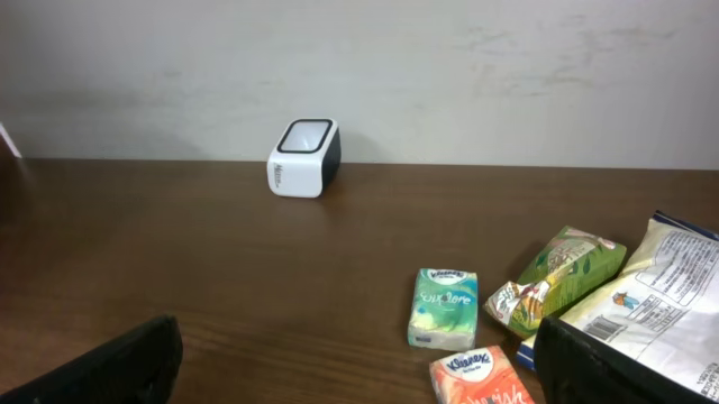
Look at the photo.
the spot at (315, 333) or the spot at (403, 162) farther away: The spot at (403, 162).
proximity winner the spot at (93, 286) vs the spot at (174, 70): The spot at (93, 286).
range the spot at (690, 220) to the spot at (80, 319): 67.0 centimetres.
